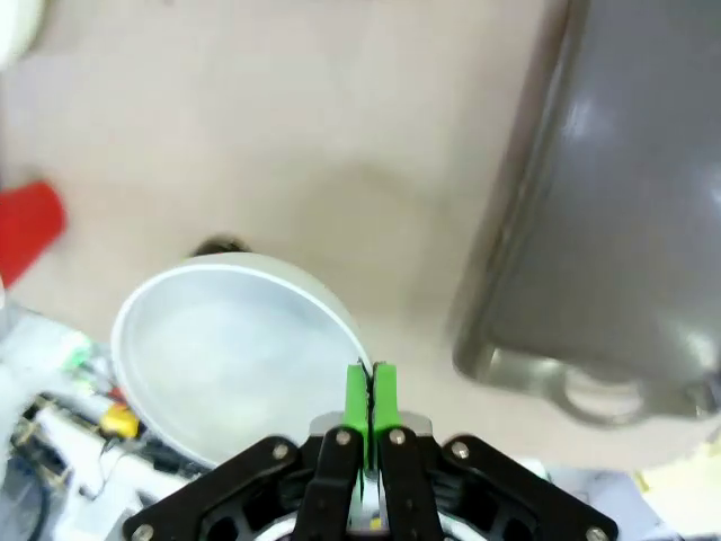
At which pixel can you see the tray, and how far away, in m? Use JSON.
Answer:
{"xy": [608, 225], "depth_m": 0.226}

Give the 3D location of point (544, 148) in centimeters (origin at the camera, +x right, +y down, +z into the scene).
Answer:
(10.4, -7.5, 20.8)

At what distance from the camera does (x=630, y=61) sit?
0.555ft

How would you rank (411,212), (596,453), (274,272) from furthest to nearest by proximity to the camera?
(596,453) → (411,212) → (274,272)

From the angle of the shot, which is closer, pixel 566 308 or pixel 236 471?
pixel 236 471

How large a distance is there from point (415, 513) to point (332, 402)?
100 millimetres

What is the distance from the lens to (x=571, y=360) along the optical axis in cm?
29.1

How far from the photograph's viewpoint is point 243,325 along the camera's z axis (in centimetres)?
16.7

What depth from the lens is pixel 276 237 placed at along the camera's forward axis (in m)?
0.28

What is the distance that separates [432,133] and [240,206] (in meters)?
0.14

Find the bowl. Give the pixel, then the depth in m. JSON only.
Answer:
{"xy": [227, 351], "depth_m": 0.172}

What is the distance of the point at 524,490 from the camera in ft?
0.27

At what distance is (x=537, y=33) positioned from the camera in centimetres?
17.7

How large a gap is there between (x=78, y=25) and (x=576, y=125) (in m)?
0.35

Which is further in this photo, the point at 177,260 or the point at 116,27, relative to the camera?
the point at 177,260

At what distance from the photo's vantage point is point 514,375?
289mm

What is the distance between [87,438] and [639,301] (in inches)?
41.55

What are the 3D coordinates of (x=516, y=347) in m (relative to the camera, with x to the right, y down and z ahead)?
(0.118, 0.052, 0.293)

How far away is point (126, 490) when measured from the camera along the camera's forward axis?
0.85 meters
